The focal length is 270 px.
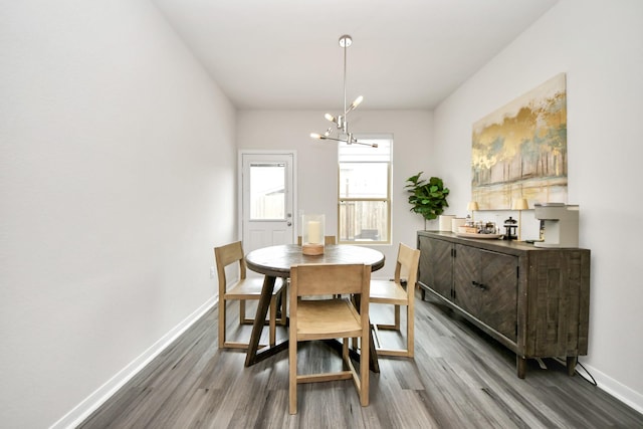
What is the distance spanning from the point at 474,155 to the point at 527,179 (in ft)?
3.01

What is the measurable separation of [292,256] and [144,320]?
119 cm

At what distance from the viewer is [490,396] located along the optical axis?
5.43 feet

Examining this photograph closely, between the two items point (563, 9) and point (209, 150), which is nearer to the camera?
point (563, 9)

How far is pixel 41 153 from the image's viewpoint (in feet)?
4.15

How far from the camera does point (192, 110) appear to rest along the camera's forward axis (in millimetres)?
2809

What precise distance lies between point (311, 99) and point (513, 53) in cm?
240

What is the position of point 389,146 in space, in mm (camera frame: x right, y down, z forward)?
(1105, -1113, 4414)

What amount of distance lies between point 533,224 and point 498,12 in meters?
1.79

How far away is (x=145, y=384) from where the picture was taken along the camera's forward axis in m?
1.76

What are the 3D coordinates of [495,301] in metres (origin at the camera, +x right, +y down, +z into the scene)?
(1.34, 0.67, 2.08)

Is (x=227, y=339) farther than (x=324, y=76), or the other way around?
(x=324, y=76)

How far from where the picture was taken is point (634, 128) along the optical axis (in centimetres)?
160

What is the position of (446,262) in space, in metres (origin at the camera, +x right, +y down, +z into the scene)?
(1.29, 0.50, 2.79)

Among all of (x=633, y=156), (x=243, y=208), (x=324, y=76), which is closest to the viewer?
(x=633, y=156)

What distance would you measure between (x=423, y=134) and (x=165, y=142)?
12.1ft

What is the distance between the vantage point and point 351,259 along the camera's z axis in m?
1.99

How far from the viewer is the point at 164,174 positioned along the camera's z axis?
90.3 inches

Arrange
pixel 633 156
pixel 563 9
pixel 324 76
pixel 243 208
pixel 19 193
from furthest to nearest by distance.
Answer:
pixel 243 208 > pixel 324 76 > pixel 563 9 > pixel 633 156 > pixel 19 193

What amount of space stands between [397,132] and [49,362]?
14.7 feet

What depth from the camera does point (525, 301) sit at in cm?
179

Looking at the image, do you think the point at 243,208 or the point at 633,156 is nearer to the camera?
the point at 633,156

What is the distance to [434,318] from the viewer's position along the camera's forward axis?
2848mm
